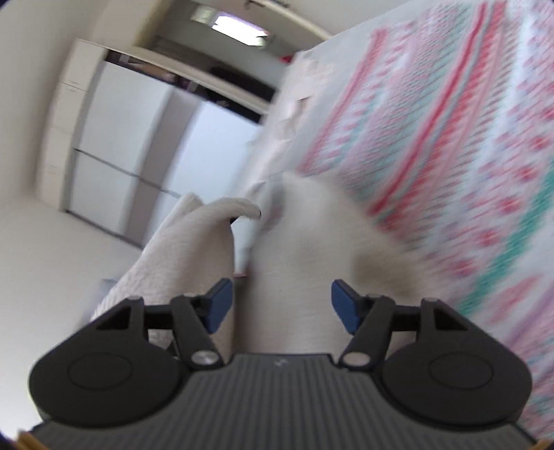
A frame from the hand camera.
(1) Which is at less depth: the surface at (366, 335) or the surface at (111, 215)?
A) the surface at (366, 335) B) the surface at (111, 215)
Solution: A)
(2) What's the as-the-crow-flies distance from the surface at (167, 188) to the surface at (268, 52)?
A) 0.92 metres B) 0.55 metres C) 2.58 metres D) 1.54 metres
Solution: C)
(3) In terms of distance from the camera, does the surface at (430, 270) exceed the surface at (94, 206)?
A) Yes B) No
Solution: B)
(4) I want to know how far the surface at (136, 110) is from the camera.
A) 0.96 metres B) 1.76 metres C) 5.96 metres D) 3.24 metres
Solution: B)
